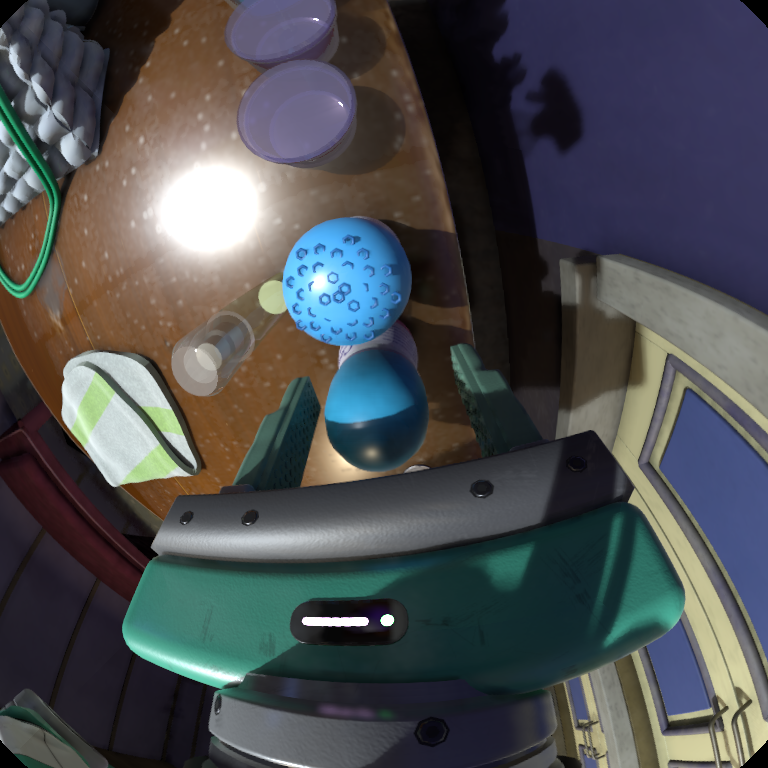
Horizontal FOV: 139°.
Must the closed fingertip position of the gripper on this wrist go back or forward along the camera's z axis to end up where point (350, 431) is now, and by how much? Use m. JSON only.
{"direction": "back", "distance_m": 0.046}

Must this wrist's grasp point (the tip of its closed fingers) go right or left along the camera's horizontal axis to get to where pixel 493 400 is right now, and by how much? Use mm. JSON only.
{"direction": "right", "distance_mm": 37}

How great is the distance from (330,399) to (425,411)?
3.6cm

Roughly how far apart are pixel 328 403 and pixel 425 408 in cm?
3.7

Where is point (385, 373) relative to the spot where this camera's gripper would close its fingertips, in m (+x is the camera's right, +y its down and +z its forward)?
(0.001, -0.001, -0.038)

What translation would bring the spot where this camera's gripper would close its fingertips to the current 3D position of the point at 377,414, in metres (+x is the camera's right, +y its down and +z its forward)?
(-0.001, 0.013, -0.049)

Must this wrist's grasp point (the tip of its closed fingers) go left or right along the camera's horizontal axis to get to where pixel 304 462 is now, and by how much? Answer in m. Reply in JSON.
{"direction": "left", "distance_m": 0.031}

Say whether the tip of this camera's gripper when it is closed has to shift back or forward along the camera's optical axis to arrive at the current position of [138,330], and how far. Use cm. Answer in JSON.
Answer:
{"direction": "forward", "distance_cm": 2.7}

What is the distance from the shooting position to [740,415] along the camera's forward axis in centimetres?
16.5

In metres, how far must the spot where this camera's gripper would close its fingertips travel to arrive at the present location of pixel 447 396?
0.072

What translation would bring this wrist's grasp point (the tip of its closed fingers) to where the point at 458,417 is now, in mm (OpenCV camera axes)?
(53, 26, 65)

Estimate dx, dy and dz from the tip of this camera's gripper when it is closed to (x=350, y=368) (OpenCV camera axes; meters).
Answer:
(-0.012, -0.003, -0.031)

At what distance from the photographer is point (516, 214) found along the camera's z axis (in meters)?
0.566

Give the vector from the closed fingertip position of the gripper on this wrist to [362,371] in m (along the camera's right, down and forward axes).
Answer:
(-0.007, -0.002, -0.037)

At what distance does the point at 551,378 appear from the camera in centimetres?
62.4

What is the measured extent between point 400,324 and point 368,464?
8.5cm

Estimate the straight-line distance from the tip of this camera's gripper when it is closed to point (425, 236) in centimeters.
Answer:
8.1

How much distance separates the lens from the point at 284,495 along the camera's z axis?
6.7cm

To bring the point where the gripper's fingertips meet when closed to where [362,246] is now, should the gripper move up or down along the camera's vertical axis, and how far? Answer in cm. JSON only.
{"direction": "up", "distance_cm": 3.4}

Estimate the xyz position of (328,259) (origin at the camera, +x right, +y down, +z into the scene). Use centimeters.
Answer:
(-1.5, -3.3, 7.7)
